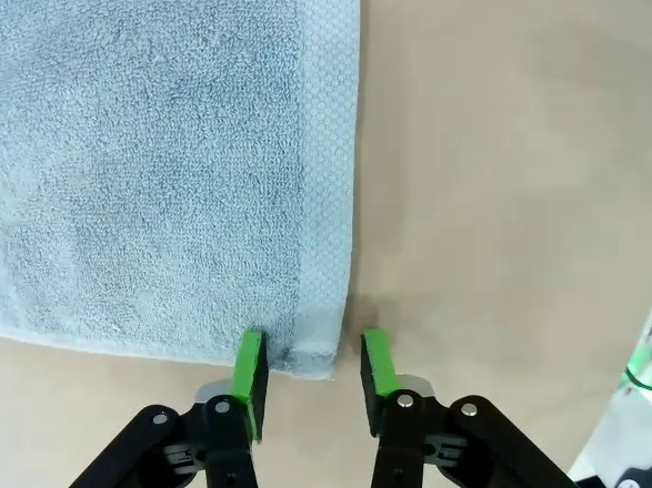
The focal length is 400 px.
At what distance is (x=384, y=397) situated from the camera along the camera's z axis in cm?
10.9

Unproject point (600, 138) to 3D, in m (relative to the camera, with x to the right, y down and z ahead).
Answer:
(0.108, -0.042, 0.129)

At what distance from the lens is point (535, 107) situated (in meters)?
0.125

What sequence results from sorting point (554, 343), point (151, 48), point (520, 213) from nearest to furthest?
1. point (151, 48)
2. point (520, 213)
3. point (554, 343)

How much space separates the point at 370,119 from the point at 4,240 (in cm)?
15.9

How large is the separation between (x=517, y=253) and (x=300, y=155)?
0.298 ft

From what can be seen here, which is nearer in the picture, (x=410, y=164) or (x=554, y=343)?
(x=410, y=164)

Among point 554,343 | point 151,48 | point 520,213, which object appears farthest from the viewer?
point 554,343

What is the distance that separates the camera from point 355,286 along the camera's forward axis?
149mm

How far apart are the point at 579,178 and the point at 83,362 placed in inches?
9.05

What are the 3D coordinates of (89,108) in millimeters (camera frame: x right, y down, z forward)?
(-83, -48, 120)

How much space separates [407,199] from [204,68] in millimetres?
81

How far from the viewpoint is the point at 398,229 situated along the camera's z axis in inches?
5.55

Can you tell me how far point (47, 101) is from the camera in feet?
0.383

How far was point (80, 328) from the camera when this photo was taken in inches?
6.03

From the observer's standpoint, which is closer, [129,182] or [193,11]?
[193,11]

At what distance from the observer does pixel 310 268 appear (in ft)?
0.477

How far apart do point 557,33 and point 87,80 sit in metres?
0.168

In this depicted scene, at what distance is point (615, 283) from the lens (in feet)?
0.505

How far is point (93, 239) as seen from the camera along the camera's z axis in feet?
0.452

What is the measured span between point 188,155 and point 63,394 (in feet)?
0.481

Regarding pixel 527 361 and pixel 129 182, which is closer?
pixel 129 182

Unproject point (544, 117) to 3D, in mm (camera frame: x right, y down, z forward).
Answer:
(80, -46, 127)
